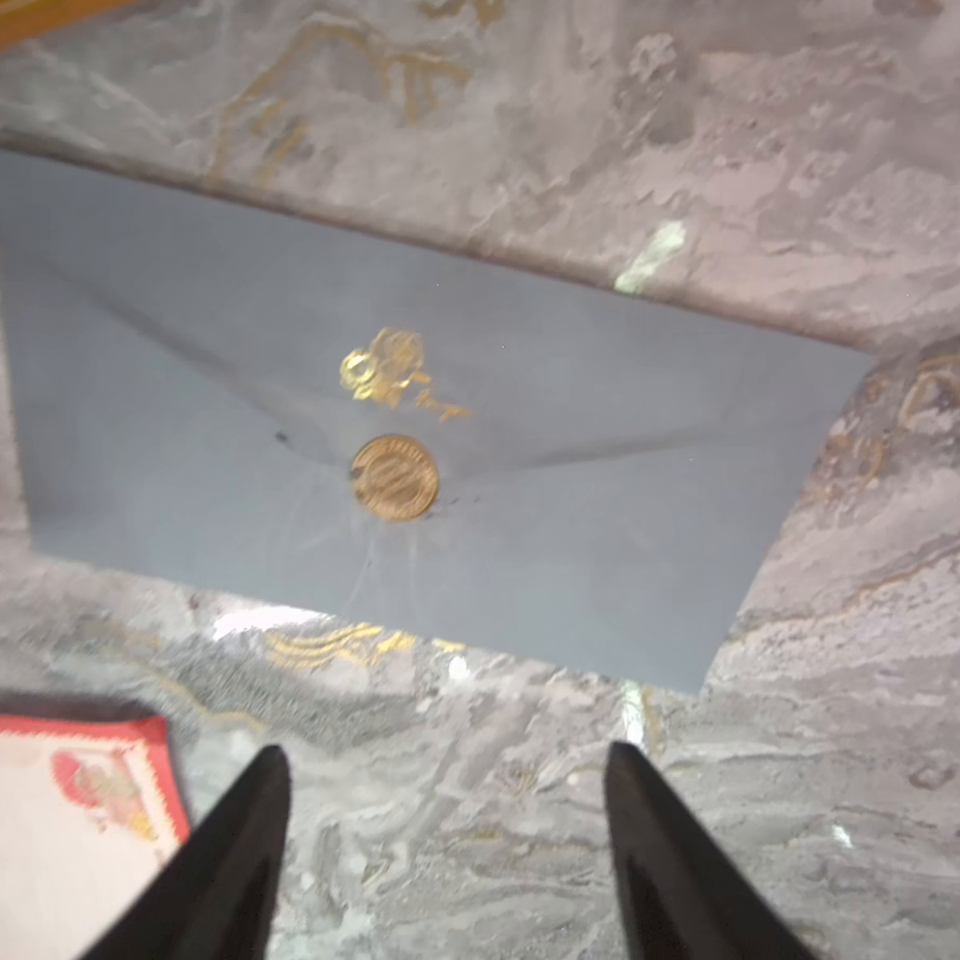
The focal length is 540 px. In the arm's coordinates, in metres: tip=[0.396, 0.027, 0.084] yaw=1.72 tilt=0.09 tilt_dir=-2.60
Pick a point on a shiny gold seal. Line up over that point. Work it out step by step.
Shiny gold seal: pixel (394, 480)
Where the gripper would land: (454, 556)
Offset right in the image ~ -0.018 m
Offset up in the image ~ 0.023 m
Image right, in the arm's axes = (cos(yaw), sin(yaw)) = (cos(1.72), sin(1.72)) = (-0.149, 0.989)
Image up, in the arm's axes = (-sin(yaw), cos(yaw)) = (-0.989, -0.149)
Move = offset right * image right + offset up * image up = -0.018 * (-0.149, 0.989) + 0.023 * (-0.989, -0.149) = (-0.020, -0.021) m
Target = tip + move = (0.396, 0.027) + (-0.020, -0.021) = (0.376, 0.006) m
Distance to move = sqrt((-0.020)**2 + (-0.021)**2) = 0.029 m
Already lined up (within 0.02 m)? 0.029 >= 0.02, so no
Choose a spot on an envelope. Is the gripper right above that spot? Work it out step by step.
Envelope: pixel (254, 332)
Where the gripper would land: (454, 556)
Offset right in the image ~ -0.052 m
Offset up in the image ~ 0.061 m
Image right, in the arm's axes = (cos(yaw), sin(yaw)) = (cos(1.72), sin(1.72)) = (-0.149, 0.989)
Image up, in the arm's axes = (-sin(yaw), cos(yaw)) = (-0.989, -0.149)
Move = offset right * image right + offset up * image up = -0.052 * (-0.149, 0.989) + 0.061 * (-0.989, -0.149) = (-0.053, -0.061) m
Target = tip + move = (0.396, 0.027) + (-0.053, -0.061) = (0.343, -0.034) m
Distance to move = sqrt((-0.053)**2 + (-0.061)**2) = 0.081 m
Lined up (within 0.02 m)? 0.081 >= 0.02, so no
